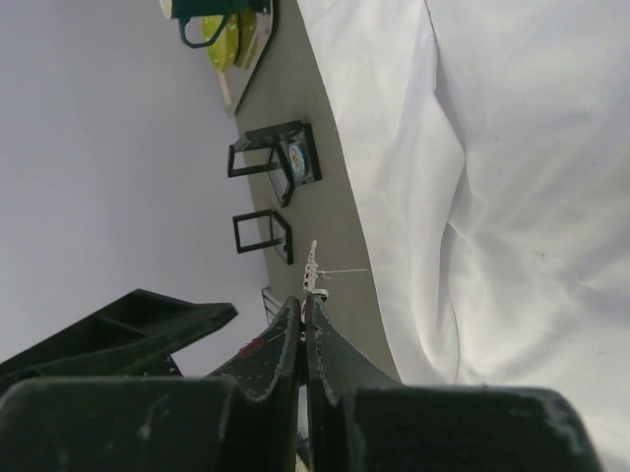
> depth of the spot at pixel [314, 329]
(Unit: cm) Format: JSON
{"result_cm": 10.0}
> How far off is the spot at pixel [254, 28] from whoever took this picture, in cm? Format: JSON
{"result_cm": 53.6}
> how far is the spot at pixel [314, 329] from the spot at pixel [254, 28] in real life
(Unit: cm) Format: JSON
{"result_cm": 54.7}
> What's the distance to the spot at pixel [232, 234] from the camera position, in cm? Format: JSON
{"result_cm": 84.1}
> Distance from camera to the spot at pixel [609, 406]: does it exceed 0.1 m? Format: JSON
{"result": true}
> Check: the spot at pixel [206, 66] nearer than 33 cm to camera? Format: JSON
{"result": false}
